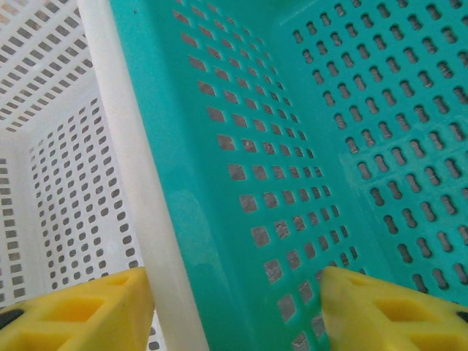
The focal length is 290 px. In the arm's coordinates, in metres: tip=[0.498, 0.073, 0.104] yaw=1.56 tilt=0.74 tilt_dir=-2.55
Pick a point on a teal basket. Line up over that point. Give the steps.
Teal basket: pixel (306, 124)
Where the gripper would land: (238, 280)
Offset right in the picture ≈ 0.004 m
Offset up in the picture ≈ 0.076 m
Picture right, in the arm's axes = (cos(yaw), sin(yaw)) = (cos(1.56), sin(1.56)) = (0.011, 1.000)
Picture up, in the arm's axes = (-sin(yaw), cos(yaw)) = (-1.000, 0.011)
Move = offset right * picture right + offset up * picture up = 0.004 * (0.011, 1.000) + 0.076 * (-1.000, 0.011) = (-0.076, 0.005) m
Goal = tip + move = (0.498, 0.073) + (-0.076, 0.005) = (0.422, 0.078) m
Length of the move = sqrt((-0.076)^2 + 0.005^2) = 0.076 m
Lined up to begin with (within 0.02 m)? 0.076 >= 0.02, so no
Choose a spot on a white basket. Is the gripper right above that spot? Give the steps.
White basket: pixel (59, 123)
Where the gripper would land: (238, 280)
Offset right in the picture ≈ -0.274 m
Offset up in the picture ≈ 0.120 m
Picture right, in the arm's axes = (cos(yaw), sin(yaw)) = (cos(1.56), sin(1.56)) = (0.011, 1.000)
Picture up, in the arm's axes = (-sin(yaw), cos(yaw)) = (-1.000, 0.011)
Move = offset right * picture right + offset up * picture up = -0.274 * (0.011, 1.000) + 0.120 * (-1.000, 0.011) = (-0.123, -0.273) m
Goal = tip + move = (0.498, 0.073) + (-0.123, -0.273) = (0.375, -0.200) m
Length of the move = sqrt((-0.123)^2 + (-0.273)^2) = 0.299 m
Lined up (within 0.02 m)? 0.299 >= 0.02, so no
